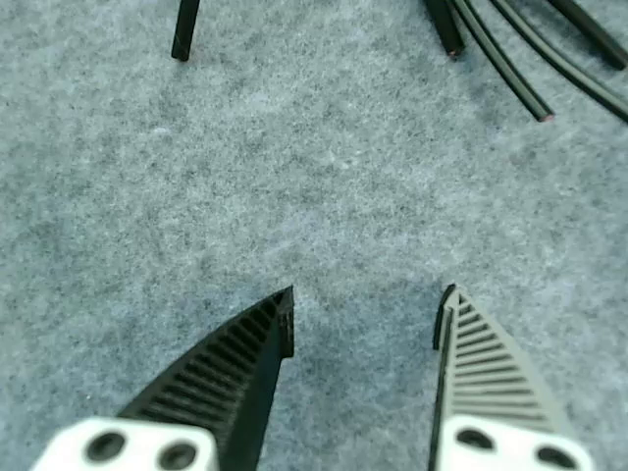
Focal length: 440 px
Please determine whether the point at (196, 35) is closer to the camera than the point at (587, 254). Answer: no
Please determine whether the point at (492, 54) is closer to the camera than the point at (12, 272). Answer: yes
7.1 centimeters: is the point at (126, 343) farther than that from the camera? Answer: yes
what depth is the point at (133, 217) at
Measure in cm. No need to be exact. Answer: 14 centimeters
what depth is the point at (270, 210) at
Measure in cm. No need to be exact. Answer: 13 centimeters
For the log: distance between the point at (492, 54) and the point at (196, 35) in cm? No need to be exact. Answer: 9 centimeters
